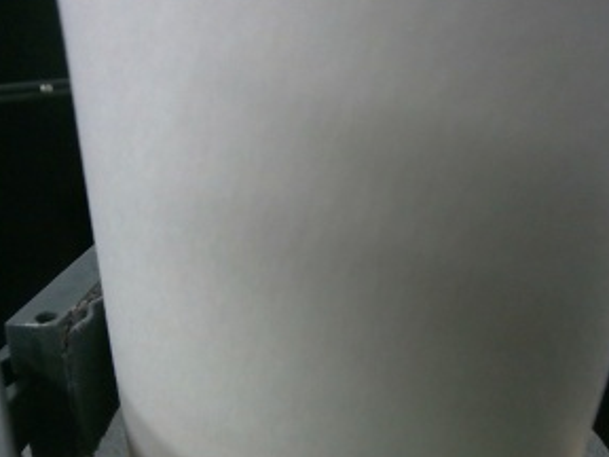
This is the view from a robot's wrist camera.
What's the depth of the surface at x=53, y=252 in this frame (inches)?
49.1 inches.
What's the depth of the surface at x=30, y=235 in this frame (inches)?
47.0 inches.
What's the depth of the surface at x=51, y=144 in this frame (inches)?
45.7 inches.
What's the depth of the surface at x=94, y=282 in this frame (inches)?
2.9 inches.
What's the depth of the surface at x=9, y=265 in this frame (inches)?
46.3 inches.
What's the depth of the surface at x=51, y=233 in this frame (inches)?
48.4 inches.
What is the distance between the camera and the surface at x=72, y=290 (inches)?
2.8 inches.
